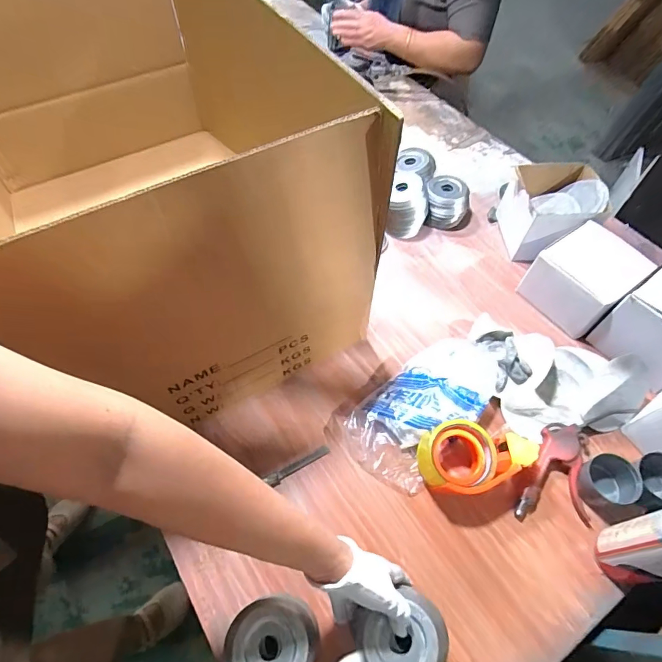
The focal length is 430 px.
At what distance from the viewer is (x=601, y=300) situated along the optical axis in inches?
26.93

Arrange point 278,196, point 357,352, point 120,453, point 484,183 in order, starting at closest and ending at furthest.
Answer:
point 120,453 < point 278,196 < point 357,352 < point 484,183

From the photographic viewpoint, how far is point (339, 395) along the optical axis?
0.677 metres

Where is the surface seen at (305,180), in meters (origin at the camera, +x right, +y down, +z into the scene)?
(-0.026, -0.150, 0.438)

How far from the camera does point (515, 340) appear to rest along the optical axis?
0.693 meters

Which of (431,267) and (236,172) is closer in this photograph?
(236,172)

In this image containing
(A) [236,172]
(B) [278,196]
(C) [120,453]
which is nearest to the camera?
(C) [120,453]

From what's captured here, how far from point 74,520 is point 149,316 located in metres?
1.061

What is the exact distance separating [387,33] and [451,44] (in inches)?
7.17

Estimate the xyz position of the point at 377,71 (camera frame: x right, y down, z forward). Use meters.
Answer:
(0.123, -0.689, 1.180)

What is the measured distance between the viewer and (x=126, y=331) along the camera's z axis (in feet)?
1.427

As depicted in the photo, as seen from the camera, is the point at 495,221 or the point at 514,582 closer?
the point at 514,582

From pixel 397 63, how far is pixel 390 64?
29 mm

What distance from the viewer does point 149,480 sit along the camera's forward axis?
301mm

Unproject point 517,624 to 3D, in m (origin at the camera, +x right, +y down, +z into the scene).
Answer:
(0.226, 0.356, 0.506)

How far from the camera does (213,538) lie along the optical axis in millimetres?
350

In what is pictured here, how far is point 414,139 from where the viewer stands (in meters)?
1.093

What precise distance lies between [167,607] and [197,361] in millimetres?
942

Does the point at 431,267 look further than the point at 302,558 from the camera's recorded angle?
Yes

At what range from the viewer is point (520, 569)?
54.3 cm

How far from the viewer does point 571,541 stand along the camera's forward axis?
570 mm

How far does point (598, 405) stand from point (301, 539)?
0.509 metres

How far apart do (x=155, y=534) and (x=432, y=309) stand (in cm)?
103.7
